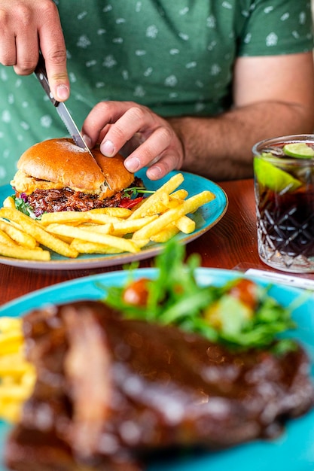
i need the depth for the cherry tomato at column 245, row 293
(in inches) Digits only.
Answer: 21.2
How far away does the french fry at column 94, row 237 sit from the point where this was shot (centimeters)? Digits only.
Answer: 71.6
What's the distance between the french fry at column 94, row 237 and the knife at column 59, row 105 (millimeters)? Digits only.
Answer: 205
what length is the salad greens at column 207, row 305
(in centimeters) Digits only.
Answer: 11.9
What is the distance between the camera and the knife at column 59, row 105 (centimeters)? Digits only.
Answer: 86.3
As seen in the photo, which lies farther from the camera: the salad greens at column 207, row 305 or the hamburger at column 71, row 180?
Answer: hamburger
